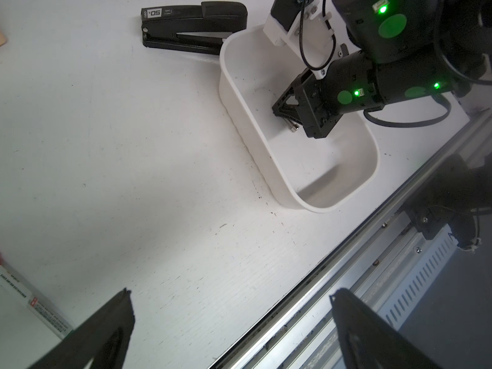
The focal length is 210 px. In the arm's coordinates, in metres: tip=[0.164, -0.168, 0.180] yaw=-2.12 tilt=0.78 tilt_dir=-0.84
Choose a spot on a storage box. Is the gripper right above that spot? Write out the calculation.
Storage box: pixel (295, 198)
Where the gripper would land: (197, 263)
Offset right in the image ≈ 0.103 m
Offset up in the image ≈ 0.070 m
Image right, in the arm's axes = (cos(yaw), sin(yaw)) = (cos(-2.12), sin(-2.12)) = (-0.522, -0.853)
Image up, in the arm's axes = (-sin(yaw), cos(yaw)) = (0.853, -0.522)
Move = offset right * image right + offset up * image up = 0.103 * (-0.522, -0.853) + 0.070 * (0.853, -0.522) = (0.006, -0.124) m
Goal = tip + move = (0.164, -0.168) + (0.006, -0.124) = (0.170, -0.292) m
Distance to move = sqrt(0.006^2 + (-0.124)^2) = 0.124 m
Lined up (within 0.02 m)? 0.124 >= 0.02, so no
